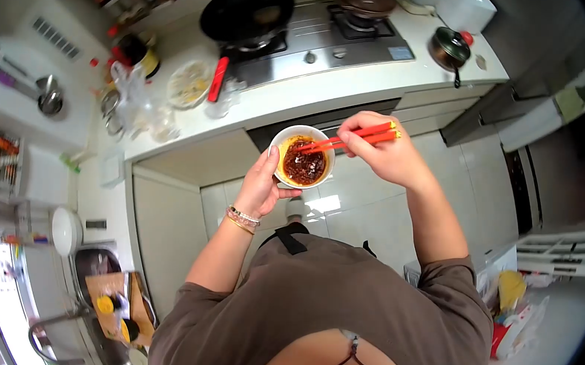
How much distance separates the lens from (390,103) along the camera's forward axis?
0.79 meters

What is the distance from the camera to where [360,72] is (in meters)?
0.65

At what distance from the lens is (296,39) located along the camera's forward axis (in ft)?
2.22

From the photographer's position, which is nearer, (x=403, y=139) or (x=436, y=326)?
(x=436, y=326)

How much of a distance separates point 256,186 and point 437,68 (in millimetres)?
780

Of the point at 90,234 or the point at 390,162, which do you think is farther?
the point at 90,234

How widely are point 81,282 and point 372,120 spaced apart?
1.24 metres

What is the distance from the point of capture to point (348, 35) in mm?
675

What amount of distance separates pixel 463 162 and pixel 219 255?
1.74 m

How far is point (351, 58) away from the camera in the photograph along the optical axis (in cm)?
66.0

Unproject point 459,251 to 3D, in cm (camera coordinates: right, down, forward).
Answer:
(26.5, 11.1, 27.6)

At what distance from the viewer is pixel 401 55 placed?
643mm

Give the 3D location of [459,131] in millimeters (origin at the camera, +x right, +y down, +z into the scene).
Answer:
(1155, -324, 1221)

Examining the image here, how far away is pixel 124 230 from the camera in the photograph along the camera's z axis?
617 mm

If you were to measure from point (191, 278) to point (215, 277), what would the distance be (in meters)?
0.05

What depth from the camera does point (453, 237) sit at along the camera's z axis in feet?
0.91

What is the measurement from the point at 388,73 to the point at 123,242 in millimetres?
1078

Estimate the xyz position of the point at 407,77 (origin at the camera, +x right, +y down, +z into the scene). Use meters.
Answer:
(0.399, -0.350, 0.648)

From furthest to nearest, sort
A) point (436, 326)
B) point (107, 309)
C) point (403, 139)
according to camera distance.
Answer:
point (107, 309) → point (403, 139) → point (436, 326)

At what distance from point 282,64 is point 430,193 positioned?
0.60m

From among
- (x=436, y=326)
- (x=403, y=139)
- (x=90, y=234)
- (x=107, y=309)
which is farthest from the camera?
(x=90, y=234)

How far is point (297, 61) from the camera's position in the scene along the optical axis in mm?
657
